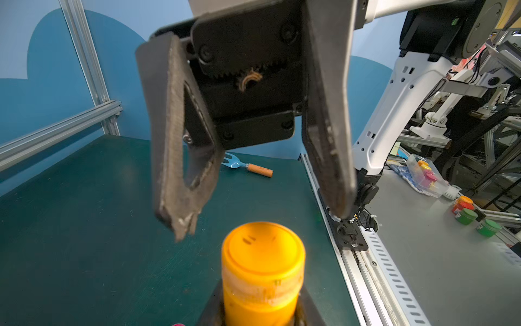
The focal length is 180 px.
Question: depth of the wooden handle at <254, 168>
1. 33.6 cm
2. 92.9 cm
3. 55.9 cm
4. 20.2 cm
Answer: 3

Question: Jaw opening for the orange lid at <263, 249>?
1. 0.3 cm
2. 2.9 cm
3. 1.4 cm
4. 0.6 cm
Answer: 2

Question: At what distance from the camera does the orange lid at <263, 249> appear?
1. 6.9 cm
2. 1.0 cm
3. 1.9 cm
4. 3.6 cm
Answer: 1

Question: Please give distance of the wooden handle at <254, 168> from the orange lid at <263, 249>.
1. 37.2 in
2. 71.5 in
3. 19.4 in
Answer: 3

